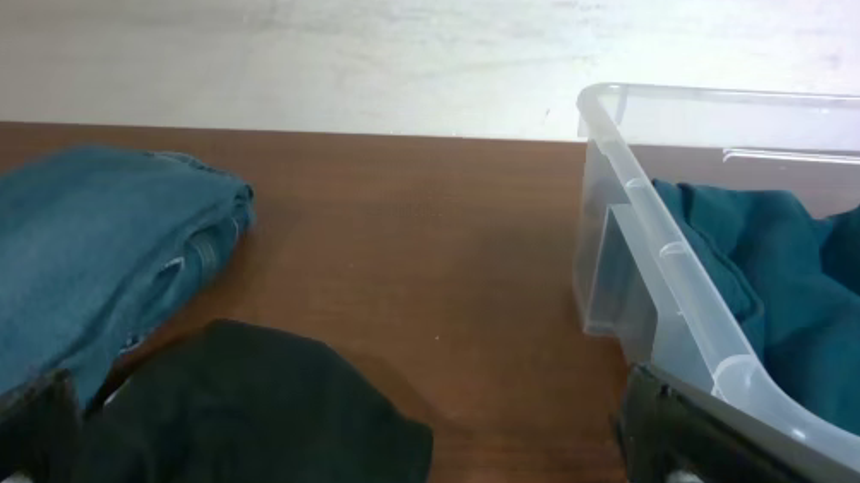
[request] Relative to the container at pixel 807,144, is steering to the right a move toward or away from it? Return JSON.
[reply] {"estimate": "toward"}
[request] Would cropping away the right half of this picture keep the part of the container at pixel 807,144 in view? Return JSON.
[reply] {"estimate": "no"}
